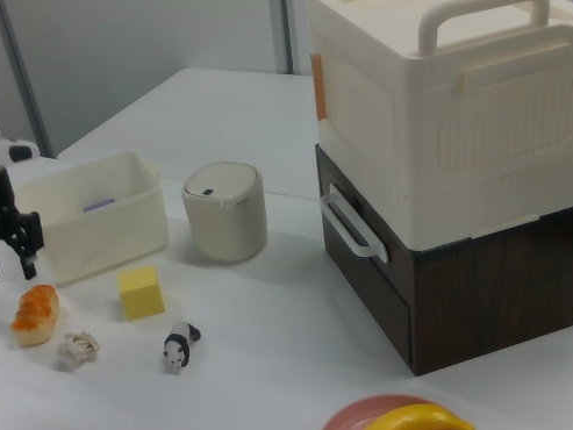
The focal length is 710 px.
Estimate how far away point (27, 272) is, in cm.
109.3
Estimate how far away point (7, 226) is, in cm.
106.8
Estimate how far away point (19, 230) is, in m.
1.09
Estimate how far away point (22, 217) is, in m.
1.06
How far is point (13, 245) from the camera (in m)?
1.07
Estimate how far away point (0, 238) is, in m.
1.08
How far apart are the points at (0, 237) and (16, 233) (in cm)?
2.7
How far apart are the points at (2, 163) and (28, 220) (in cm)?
9.1
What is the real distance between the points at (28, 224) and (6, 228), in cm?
4.1
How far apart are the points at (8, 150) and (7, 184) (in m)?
0.05
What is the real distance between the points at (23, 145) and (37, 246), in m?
0.15
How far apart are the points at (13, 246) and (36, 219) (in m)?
0.06
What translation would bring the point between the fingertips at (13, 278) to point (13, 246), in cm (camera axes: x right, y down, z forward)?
1.4, -5.0, -3.9
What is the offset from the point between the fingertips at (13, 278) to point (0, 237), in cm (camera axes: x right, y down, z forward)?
-0.6, -6.5, -3.7
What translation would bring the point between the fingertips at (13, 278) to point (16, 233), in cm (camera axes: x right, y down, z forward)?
1.2, -7.2, -2.0
